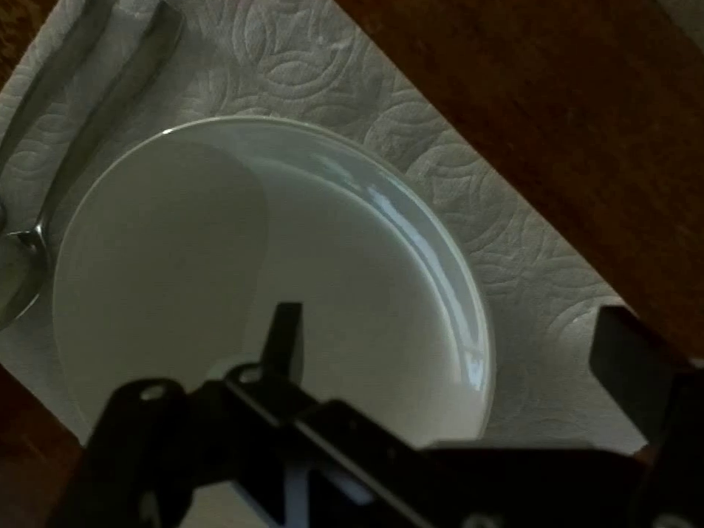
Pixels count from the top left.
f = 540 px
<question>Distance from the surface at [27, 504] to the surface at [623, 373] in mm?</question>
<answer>approx. 384 mm</answer>
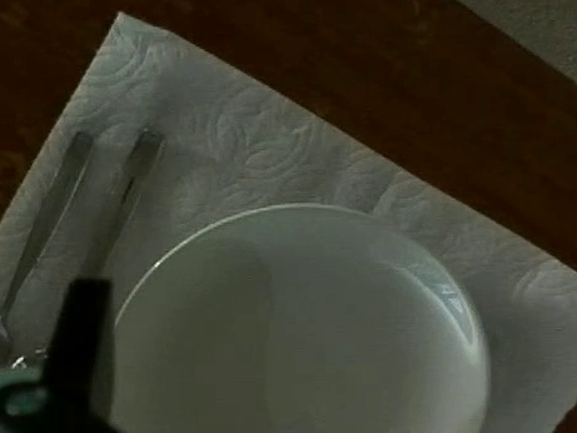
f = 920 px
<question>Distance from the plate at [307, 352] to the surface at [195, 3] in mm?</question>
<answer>approx. 210 mm</answer>
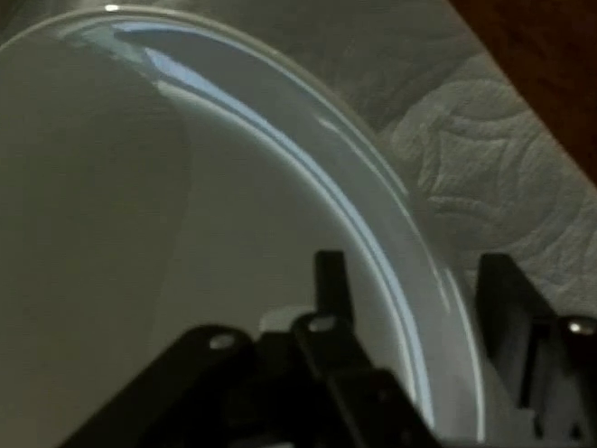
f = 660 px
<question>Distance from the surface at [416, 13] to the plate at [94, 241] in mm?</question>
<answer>approx. 136 mm</answer>
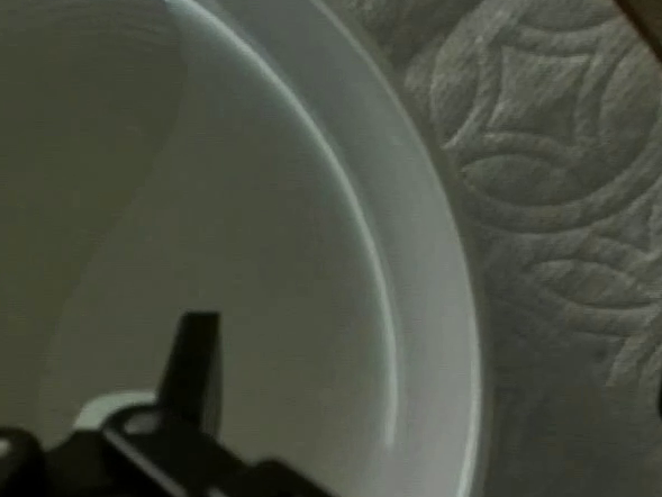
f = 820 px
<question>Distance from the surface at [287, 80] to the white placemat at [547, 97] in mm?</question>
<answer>approx. 58 mm</answer>
